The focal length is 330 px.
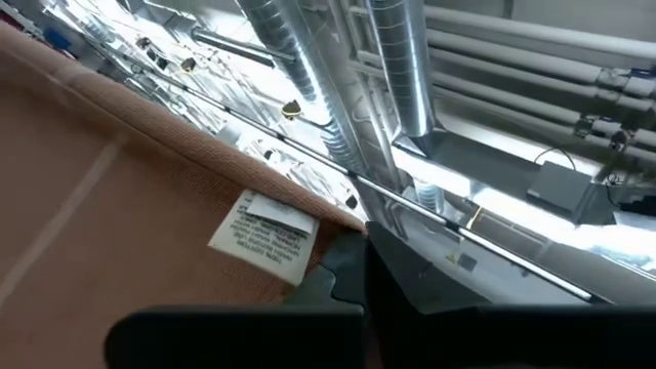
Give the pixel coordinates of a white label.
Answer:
(269, 238)

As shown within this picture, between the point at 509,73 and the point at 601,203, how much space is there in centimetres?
119.3

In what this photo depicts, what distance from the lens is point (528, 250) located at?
331.0cm

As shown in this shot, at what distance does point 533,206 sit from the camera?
2.73 meters

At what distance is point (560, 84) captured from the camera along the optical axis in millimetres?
2091

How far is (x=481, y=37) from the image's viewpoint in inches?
84.59

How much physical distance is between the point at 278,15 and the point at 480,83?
160.8 cm

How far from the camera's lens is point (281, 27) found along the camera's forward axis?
258.3cm

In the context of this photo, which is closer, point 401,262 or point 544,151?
point 401,262

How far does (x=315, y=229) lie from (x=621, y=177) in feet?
9.75

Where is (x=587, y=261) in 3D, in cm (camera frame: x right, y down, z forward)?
(226.0, 67.1, 286.4)

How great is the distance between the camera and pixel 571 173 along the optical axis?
8.291ft

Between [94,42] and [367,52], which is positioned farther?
[94,42]

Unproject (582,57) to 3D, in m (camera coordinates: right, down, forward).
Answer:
(1.464, -0.732, 1.892)

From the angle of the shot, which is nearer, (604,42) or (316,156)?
(604,42)

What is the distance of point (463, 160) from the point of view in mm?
3085

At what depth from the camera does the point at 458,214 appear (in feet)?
12.76

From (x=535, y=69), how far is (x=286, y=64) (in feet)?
6.13
